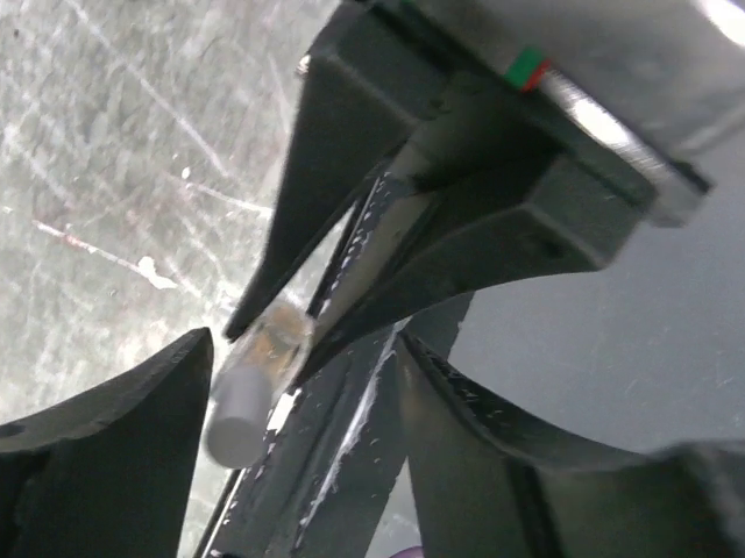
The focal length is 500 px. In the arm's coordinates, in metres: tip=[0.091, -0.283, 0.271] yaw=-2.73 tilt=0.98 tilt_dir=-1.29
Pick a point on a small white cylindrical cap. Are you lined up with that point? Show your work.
Small white cylindrical cap: at (242, 390)
Where the gripper would land if lowered straight down: (255, 328)
Offset right in the picture ≈ -0.019 m
Offset up in the picture ≈ -0.013 m
Picture right, in the arm's axes = (cos(yaw), sin(yaw)) = (cos(-2.73), sin(-2.73)) = (-0.916, -0.400)
Picture up, in the arm's axes = (-sin(yaw), cos(yaw)) = (0.400, -0.916)
Move = offset right × picture right + offset up × picture up = -0.019 × (-0.916, -0.400) + (-0.013) × (0.400, -0.916) = (0.012, 0.020) m
New position = tip + move = (0.091, -0.283) + (0.012, 0.020) = (0.103, -0.263) m
Distance to move = √(0.012² + 0.020²) = 0.023 m
Lined up (within 0.02 m)? 0.023 ≥ 0.02, so no
